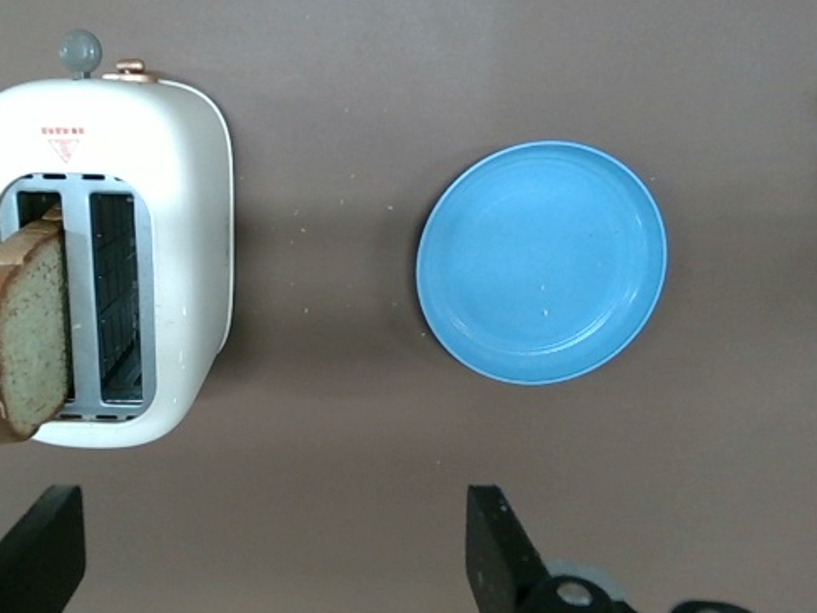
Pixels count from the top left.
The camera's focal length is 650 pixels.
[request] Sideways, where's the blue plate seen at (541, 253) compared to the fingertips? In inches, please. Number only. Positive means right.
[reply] 7.5
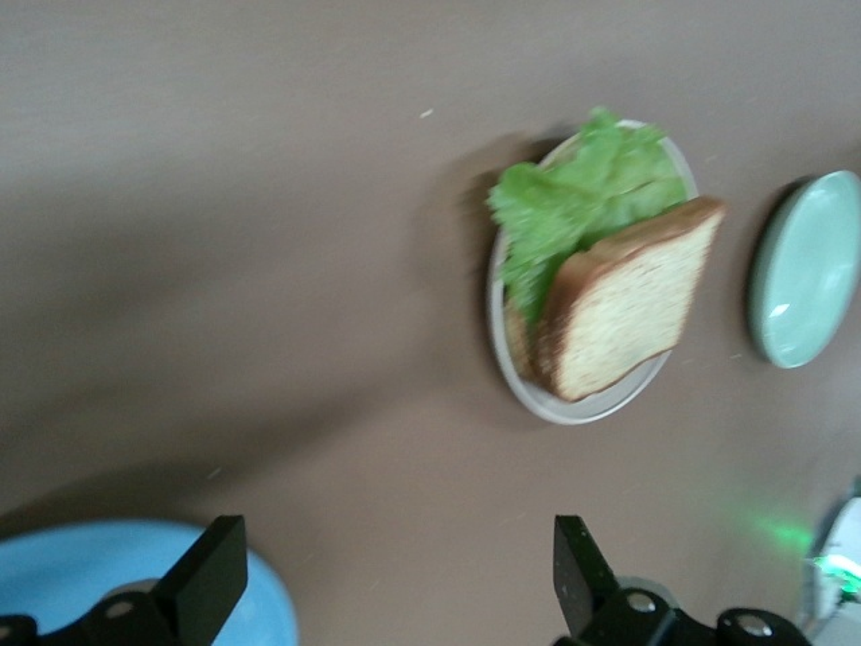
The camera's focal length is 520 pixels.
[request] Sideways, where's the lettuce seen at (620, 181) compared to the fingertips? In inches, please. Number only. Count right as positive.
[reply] 4.8
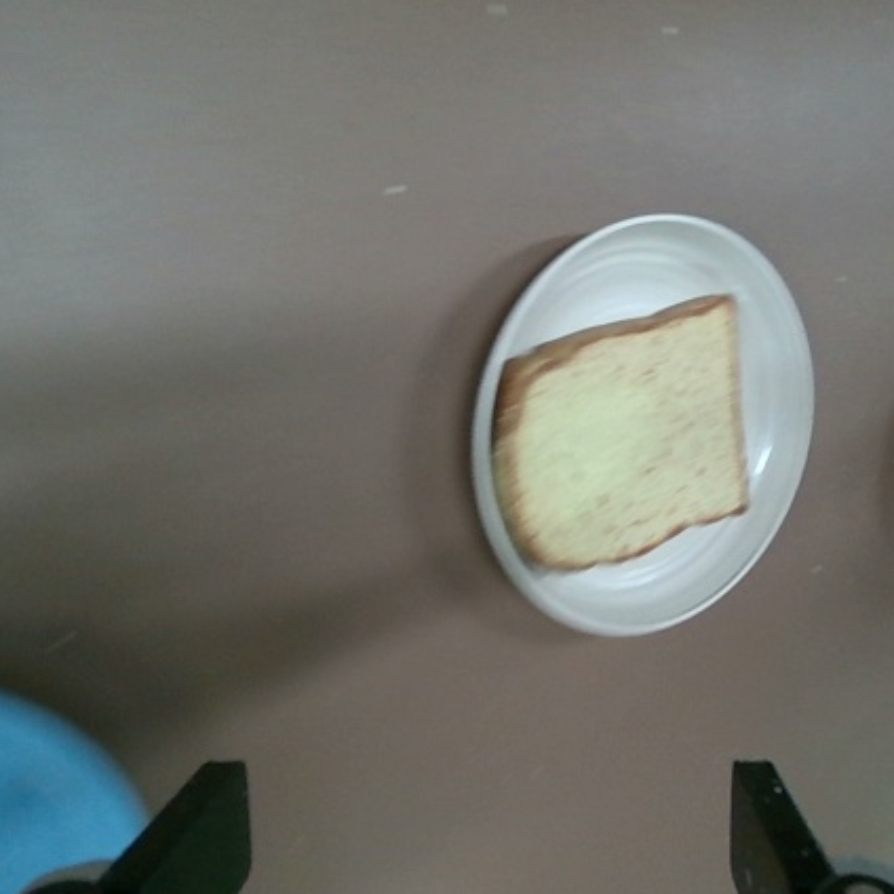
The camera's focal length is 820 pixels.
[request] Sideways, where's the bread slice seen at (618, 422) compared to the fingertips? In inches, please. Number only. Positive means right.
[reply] 1.8
